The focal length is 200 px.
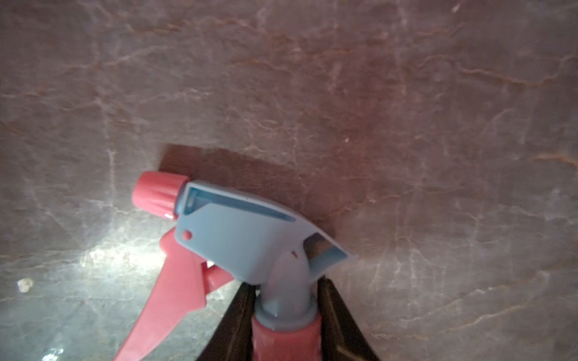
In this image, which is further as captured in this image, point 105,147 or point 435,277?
point 435,277

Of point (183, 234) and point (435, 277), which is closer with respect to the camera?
point (183, 234)

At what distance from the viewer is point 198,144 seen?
0.081 metres

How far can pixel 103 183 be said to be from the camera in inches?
3.17

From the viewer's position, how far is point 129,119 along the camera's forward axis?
0.076 meters

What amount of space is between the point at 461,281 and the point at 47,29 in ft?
0.699

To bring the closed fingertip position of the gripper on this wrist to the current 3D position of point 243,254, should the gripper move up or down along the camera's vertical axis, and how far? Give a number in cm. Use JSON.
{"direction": "up", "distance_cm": 2.4}

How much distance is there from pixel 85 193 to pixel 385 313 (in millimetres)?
157

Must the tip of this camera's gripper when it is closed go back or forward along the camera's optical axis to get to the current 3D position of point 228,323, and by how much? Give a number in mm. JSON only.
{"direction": "back", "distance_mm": 26}

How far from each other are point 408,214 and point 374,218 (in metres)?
0.018

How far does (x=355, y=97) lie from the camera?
0.272 feet

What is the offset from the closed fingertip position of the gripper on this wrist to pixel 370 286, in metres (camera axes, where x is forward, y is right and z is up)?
(0.015, 0.046, -0.005)

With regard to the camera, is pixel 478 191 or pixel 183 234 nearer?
pixel 183 234

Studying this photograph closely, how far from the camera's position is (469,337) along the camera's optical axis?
0.130m

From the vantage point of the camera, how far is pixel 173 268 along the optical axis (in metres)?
0.079

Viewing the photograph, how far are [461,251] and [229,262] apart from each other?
0.124 metres

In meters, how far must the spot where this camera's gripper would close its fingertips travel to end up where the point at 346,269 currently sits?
0.033

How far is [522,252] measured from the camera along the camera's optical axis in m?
0.117

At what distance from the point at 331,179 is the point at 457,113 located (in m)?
0.062

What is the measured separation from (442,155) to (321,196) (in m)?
0.060

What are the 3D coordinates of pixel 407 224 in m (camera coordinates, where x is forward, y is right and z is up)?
(0.102, 0.062, -0.022)

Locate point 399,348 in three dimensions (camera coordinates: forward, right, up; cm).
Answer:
(12.5, 7.1, -9.9)

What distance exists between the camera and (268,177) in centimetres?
8.6

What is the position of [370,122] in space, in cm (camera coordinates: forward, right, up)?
(8.6, 3.6, 2.1)

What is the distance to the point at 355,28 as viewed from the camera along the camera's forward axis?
0.251 feet
